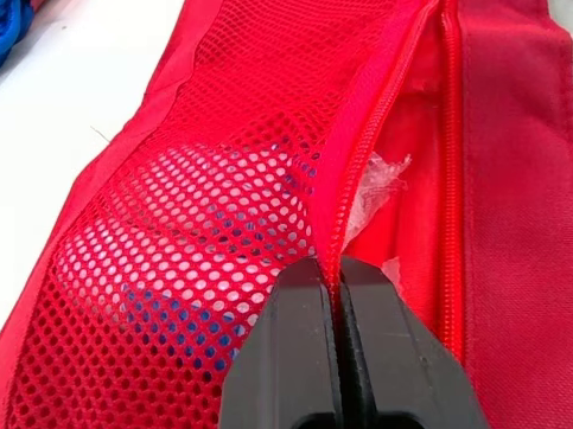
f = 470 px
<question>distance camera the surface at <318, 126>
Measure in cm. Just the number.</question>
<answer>13.6</answer>
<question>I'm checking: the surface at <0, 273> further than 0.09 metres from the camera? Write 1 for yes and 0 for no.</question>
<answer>1</answer>
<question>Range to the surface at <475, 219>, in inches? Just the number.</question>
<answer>4.9</answer>
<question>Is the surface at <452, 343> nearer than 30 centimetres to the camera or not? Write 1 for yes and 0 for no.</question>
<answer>1</answer>
